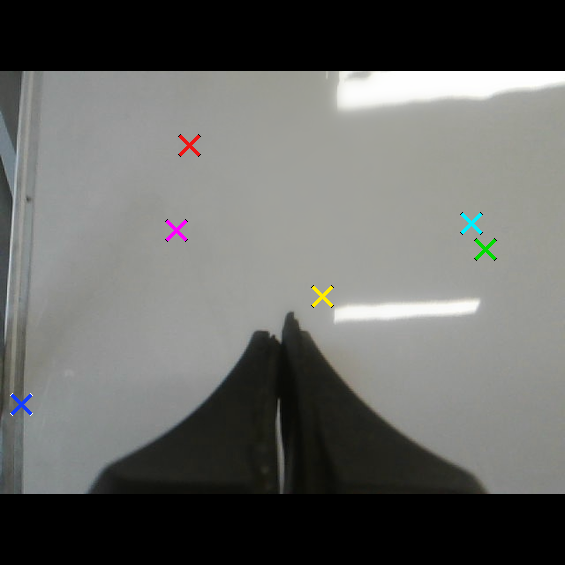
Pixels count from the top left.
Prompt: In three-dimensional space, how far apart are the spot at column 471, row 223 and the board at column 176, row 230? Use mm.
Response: 293 mm

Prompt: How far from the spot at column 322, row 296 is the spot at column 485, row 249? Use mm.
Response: 162 mm

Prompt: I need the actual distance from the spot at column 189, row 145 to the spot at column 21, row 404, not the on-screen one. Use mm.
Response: 306 mm

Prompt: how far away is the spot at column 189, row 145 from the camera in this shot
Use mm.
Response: 457 mm

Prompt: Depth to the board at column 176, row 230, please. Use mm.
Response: 441 mm

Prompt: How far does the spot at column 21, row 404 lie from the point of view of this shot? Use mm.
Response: 424 mm

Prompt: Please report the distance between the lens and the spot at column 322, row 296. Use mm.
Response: 419 mm

